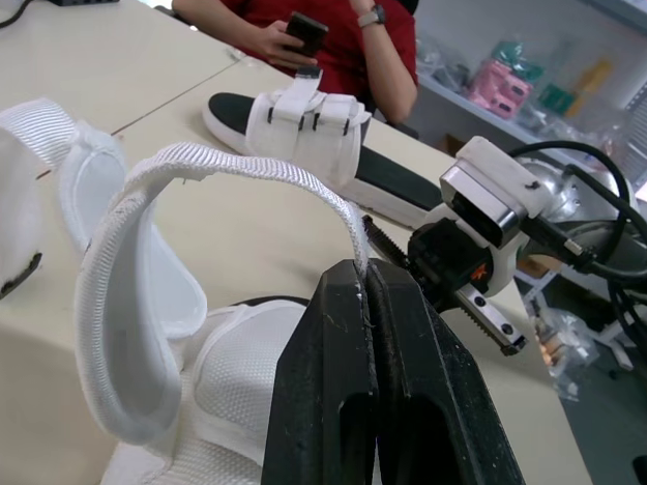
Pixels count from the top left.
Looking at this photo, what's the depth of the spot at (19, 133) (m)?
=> 0.120
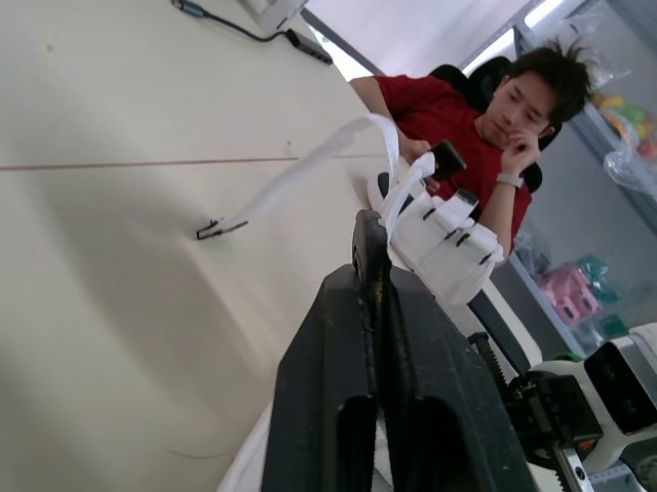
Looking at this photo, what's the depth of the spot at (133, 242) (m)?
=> 0.173
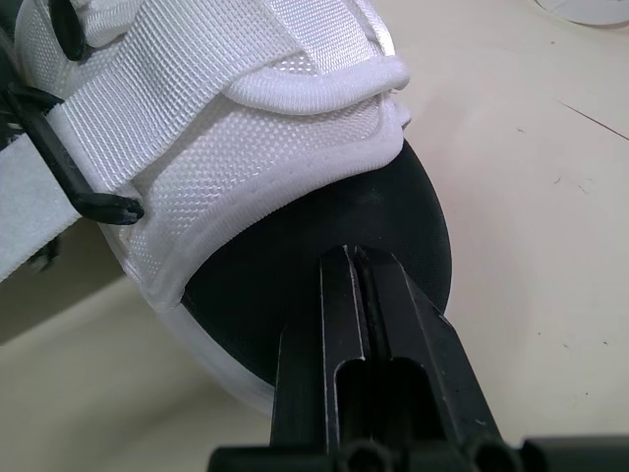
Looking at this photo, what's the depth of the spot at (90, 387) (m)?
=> 0.087
